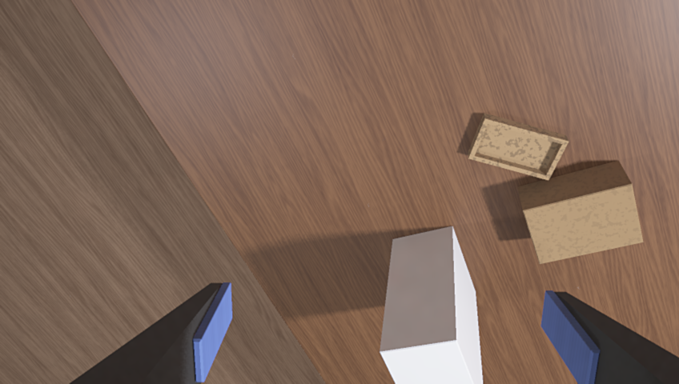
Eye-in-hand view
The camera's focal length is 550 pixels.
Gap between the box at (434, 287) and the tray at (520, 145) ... 3 in
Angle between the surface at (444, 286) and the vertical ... 0 deg
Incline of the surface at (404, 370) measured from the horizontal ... 0 deg
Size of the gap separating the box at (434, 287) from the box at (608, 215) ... 3 in
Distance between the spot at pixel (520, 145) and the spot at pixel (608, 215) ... 4 in
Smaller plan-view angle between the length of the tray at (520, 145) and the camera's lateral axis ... 13 deg
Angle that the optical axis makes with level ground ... 56 deg
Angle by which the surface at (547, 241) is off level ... 0 deg
